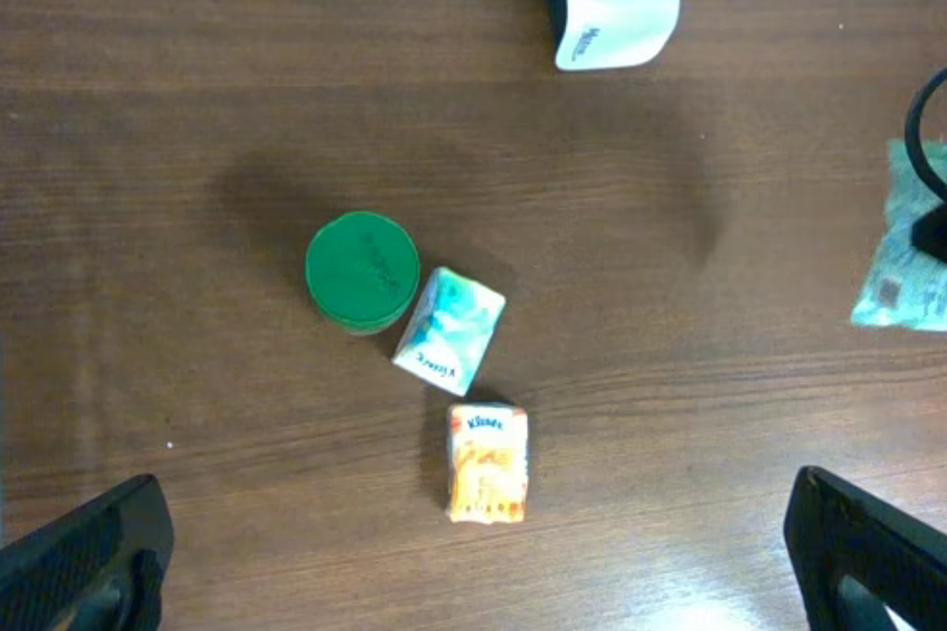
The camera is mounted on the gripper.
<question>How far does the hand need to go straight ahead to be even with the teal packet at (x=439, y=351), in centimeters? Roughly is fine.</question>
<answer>28 centimeters forward.</answer>
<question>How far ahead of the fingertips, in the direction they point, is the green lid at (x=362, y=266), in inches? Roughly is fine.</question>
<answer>10 inches from the fingertips.</answer>
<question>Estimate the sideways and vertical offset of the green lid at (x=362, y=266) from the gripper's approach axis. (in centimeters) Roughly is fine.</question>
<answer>In the gripper's frame, pointing the fingers straight at the green lid at (x=362, y=266) calls for a shift of 7 centimeters to the left and 8 centimeters down.</answer>
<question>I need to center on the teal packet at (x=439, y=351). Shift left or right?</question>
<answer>I'd say left.</answer>
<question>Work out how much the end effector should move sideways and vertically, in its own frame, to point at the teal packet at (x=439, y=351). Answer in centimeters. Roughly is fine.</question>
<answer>Move the gripper 3 centimeters to the left and 15 centimeters down.</answer>
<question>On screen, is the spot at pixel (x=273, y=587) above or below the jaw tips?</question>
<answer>The spot at pixel (x=273, y=587) appears below the jaw tips in the picture.</answer>
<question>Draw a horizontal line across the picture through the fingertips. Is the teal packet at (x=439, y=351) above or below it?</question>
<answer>In the picture, the teal packet at (x=439, y=351) is above the fingertips.</answer>
